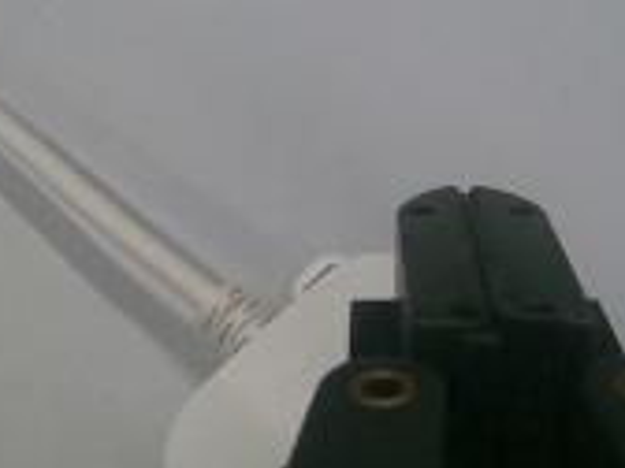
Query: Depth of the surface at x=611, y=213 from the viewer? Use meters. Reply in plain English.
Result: I'd say 0.205 m.
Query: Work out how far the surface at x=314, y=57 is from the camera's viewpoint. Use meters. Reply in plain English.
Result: The surface at x=314, y=57 sits about 0.230 m away.
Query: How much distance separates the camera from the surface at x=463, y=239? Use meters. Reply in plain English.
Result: Approximately 0.093 m.
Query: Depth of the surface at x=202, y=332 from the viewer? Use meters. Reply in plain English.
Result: Estimated at 0.193 m.
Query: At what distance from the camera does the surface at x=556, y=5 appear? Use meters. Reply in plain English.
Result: I'd say 0.238 m.
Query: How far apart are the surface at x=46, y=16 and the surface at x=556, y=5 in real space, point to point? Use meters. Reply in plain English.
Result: Around 0.151 m, point to point.
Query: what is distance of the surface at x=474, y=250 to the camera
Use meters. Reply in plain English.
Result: It's 0.091 m away.
